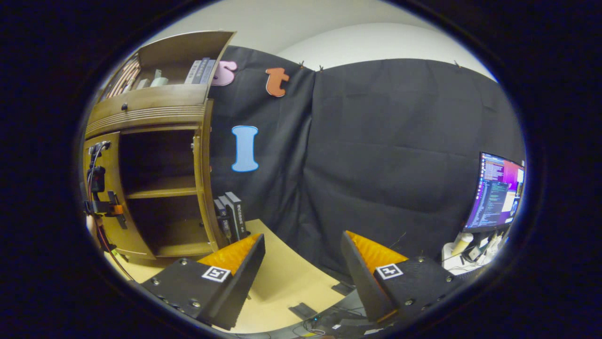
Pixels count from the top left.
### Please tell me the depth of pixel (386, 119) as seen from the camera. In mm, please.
The depth is 605 mm.

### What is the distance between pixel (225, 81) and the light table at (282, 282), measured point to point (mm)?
Around 1117 mm.

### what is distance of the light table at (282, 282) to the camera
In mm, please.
About 371 mm.

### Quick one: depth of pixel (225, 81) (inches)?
Roughly 25.4 in.

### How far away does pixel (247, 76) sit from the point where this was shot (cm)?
It's 71.3 cm away.

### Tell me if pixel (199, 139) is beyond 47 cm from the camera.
no

